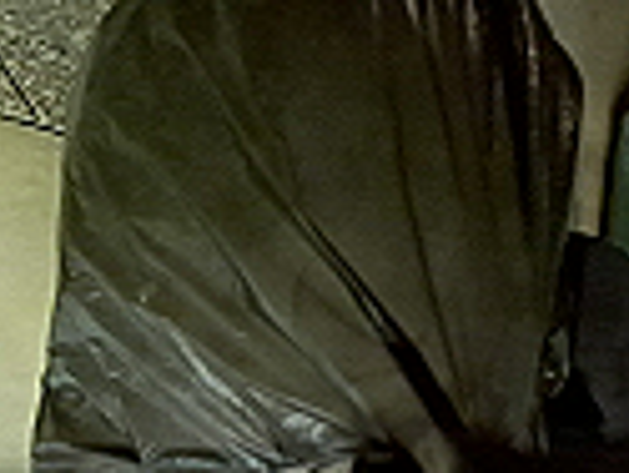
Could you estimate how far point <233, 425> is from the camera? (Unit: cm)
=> 14.7
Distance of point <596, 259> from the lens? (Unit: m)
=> 0.580
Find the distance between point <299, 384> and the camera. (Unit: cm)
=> 13.7
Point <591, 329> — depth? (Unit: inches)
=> 22.3
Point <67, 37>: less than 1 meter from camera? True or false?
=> True.
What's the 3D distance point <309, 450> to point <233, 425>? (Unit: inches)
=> 1.0
